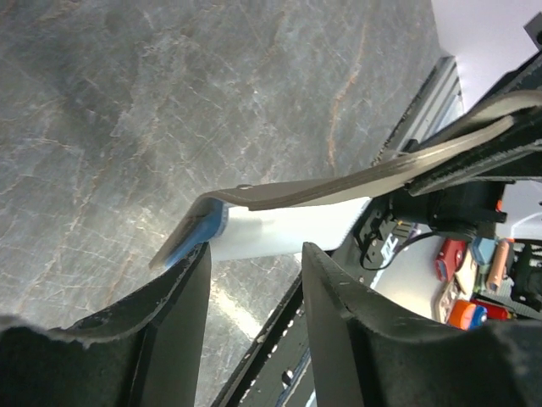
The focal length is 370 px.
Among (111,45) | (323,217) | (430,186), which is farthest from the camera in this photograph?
(111,45)

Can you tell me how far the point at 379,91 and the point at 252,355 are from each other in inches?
14.40

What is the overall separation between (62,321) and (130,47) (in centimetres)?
19.1

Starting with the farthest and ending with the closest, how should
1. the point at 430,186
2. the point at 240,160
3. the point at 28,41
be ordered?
the point at 240,160 → the point at 28,41 → the point at 430,186

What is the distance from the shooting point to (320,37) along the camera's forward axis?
39.0 cm

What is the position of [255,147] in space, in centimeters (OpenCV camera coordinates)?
(-1.5, -5.2, 34.4)

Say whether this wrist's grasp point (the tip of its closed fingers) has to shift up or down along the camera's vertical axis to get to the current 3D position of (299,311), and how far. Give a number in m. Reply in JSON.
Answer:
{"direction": "down", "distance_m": 0.107}

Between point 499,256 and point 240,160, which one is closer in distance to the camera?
point 240,160

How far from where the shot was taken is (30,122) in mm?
212

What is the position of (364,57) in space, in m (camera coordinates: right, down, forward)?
(0.115, -0.180, 0.455)

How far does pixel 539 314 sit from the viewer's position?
351.4 centimetres

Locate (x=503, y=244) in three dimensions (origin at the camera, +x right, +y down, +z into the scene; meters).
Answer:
(0.526, 0.093, 0.839)

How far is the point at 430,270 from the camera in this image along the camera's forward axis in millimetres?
712

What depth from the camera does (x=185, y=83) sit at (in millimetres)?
282

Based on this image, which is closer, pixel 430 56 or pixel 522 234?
pixel 522 234

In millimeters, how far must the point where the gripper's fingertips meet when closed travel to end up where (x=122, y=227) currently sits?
151

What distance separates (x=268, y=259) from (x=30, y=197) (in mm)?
223

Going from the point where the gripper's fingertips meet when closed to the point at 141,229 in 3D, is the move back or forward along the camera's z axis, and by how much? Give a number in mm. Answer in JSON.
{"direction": "forward", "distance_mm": 123}

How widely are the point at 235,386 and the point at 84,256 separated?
8.51 inches

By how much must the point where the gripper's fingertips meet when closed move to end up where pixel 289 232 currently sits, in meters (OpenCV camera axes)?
(0.014, -0.007, 0.008)

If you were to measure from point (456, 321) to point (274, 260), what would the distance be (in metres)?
0.603

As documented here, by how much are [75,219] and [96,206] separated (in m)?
0.016

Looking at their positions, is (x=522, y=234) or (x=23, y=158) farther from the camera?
(x=522, y=234)

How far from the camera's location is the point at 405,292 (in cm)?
64.1

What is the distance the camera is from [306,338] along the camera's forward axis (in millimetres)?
445

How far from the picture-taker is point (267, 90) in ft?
1.130

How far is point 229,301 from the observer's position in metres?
0.348
